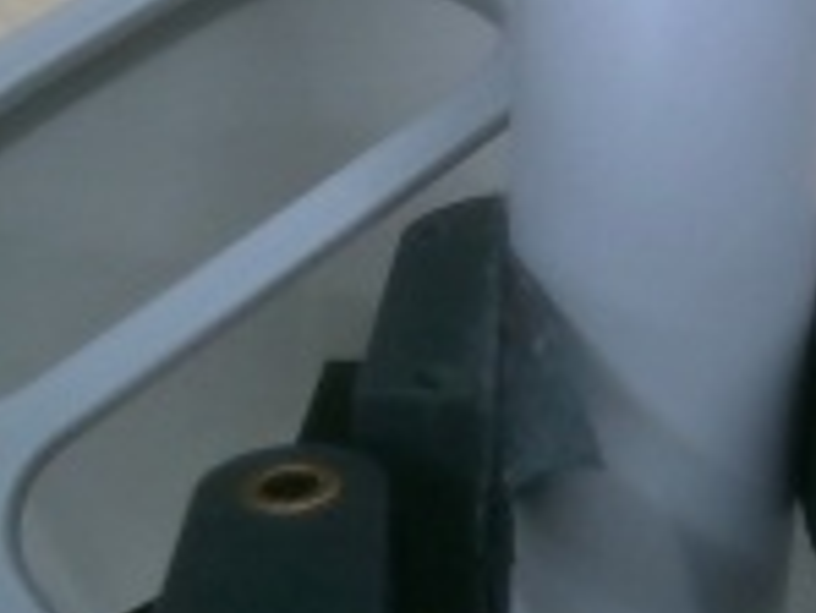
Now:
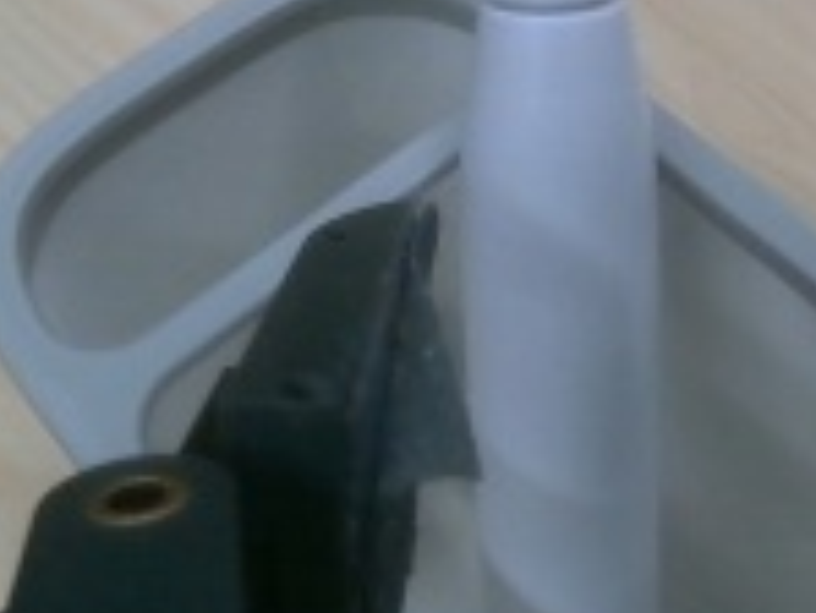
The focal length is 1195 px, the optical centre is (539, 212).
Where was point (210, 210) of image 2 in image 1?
[136, 213]
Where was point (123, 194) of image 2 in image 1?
[21, 190]
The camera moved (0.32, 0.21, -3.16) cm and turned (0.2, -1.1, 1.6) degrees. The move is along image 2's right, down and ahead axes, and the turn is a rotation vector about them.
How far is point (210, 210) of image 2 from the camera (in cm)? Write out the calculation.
In image 1: (136, 213)
Lens distortion: small
Without the rotation = (136, 213) rotated by (-0.2, 1.1, -1.6) degrees = (162, 228)
Parallax in x = 162 - 210 = -48 px
Pixels from centre = 162 - 539 = -377 px
Depth = (focal length * move right - pixels from centre * move ahead) / parallax = (1195 * 0.32 - (-377) * (-3.16)) / (-48) = (382.4 - 1191.32) / (-48) = -808.92 / (-48) = 16.9 cm
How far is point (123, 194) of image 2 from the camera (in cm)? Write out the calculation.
In image 1: (21, 190)
Lens distortion: small
Without the rotation = (21, 190) rotated by (-0.2, 1.1, -1.6) degrees = (48, 208)
Parallax in x = 48 - 123 = -75 px
Pixels from centre = 48 - 539 = -491 px
Depth = (focal length * move right - pixels from centre * move ahead) / parallax = (1195 * 0.32 - (-491) * (-3.16)) / (-75) = (382.4 - 1551.56) / (-75) = -1169.16 / (-75) = 15.6 cm
